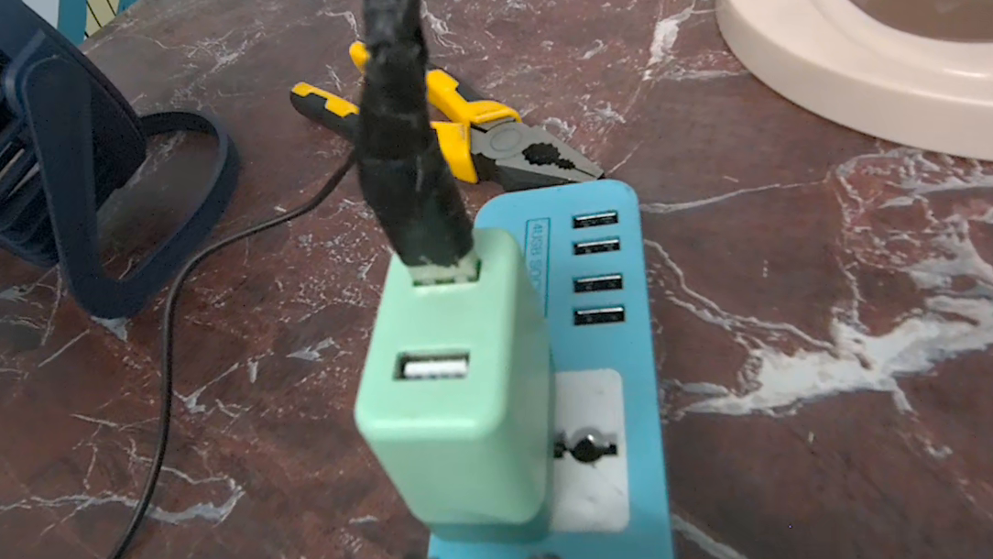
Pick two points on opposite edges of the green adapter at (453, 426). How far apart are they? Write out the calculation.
Real size ≈ 4.5 cm
Endpoints: (453, 268), (453, 524)
Apparent size = 524 - 268 = 256 px
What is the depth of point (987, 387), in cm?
14.7
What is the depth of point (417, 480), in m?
0.106
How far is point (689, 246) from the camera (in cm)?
19.9
